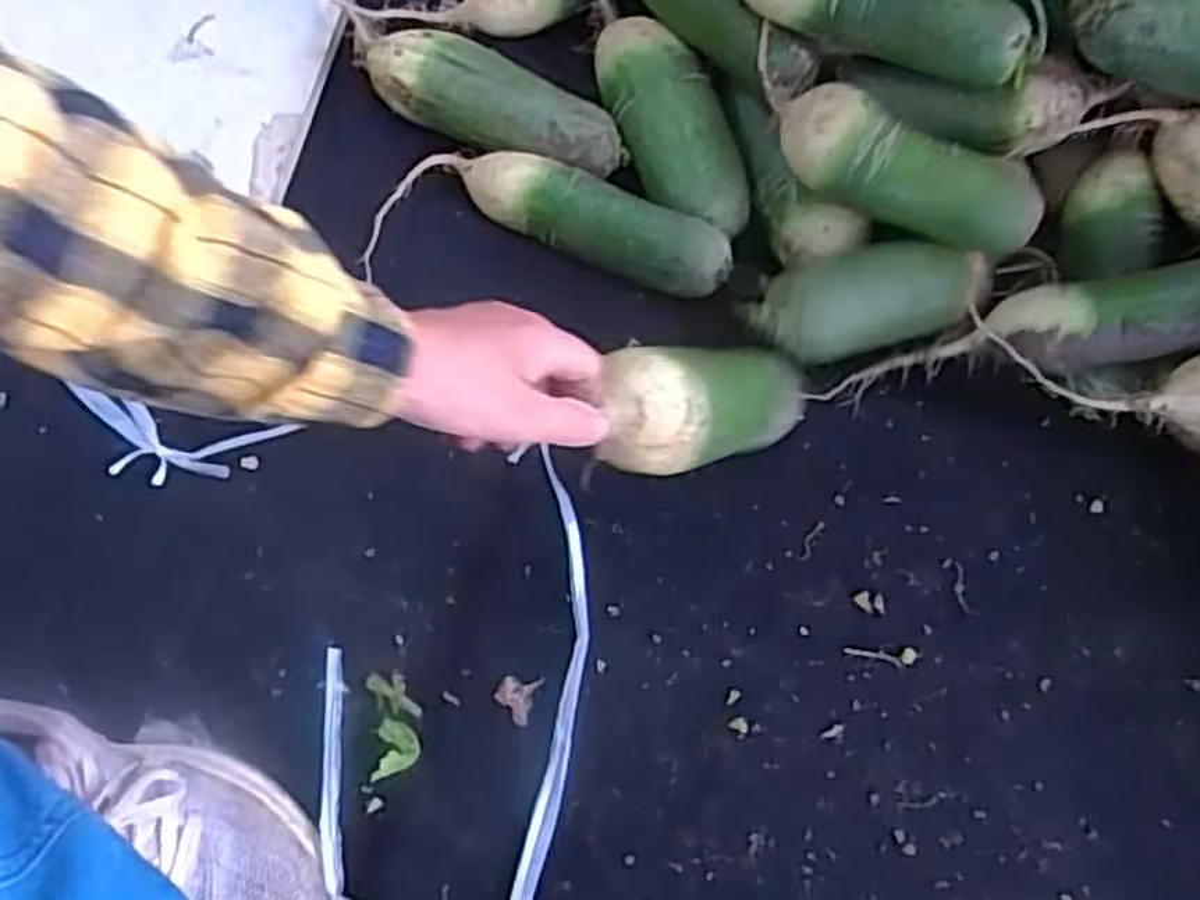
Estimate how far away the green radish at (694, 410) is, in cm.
52.7
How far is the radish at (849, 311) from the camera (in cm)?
60.6
